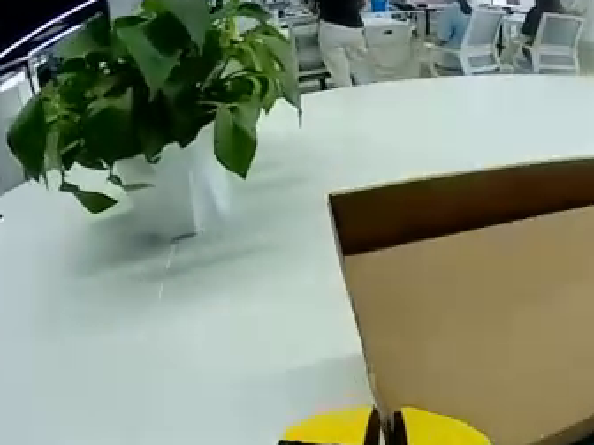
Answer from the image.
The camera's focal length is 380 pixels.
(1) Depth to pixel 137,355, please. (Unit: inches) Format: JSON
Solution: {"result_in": 12.6}
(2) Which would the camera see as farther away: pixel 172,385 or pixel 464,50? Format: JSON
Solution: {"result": "pixel 464,50"}
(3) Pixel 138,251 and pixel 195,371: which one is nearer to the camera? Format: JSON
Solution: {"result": "pixel 195,371"}
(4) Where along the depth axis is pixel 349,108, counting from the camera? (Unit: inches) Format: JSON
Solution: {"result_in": 30.6}
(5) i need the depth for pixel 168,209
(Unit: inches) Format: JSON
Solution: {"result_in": 17.5}
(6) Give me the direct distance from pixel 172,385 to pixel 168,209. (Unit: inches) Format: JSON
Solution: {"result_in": 8.9}
